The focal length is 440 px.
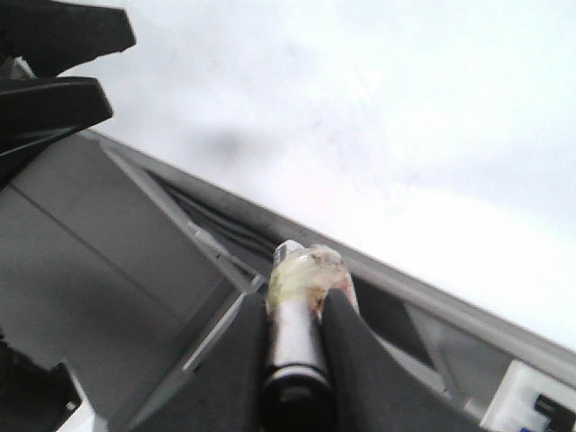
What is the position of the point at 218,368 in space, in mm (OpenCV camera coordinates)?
(-13, 28, 78)

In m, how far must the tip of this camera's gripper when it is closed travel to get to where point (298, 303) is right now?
0.014

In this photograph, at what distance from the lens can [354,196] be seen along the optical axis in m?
0.330

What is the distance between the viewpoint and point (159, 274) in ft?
4.082

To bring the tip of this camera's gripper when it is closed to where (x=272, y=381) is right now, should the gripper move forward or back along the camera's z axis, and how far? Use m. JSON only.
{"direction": "back", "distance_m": 0.037}

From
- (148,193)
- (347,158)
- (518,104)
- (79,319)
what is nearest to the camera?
(518,104)

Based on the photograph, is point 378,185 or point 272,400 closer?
point 272,400

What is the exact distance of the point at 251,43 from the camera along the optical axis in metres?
0.371

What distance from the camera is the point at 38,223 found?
100.0cm

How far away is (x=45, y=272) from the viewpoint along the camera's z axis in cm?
105.1

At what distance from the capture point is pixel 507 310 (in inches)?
10.23

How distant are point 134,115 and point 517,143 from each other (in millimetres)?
462

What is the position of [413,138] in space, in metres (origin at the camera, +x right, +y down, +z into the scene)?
(0.078, -0.044, 0.283)

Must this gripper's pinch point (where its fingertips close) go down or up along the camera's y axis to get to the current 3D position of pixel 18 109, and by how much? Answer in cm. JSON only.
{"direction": "up", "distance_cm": 7.7}

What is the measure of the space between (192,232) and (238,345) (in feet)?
3.652

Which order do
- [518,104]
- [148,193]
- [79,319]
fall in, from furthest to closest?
[79,319]
[148,193]
[518,104]

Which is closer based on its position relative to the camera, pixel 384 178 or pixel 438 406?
pixel 438 406

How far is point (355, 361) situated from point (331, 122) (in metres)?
0.269

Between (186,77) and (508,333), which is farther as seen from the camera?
(186,77)

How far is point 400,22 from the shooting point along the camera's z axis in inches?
10.70

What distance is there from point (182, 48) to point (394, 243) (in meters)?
0.288

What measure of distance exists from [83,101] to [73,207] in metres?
0.919

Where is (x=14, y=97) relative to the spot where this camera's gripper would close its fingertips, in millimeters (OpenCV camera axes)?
(-126, -81, 85)

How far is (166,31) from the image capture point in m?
0.453

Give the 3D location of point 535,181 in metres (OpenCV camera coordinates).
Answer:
(0.128, -0.013, 0.234)

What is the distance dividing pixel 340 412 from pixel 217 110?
0.387m

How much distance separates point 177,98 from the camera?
0.473m
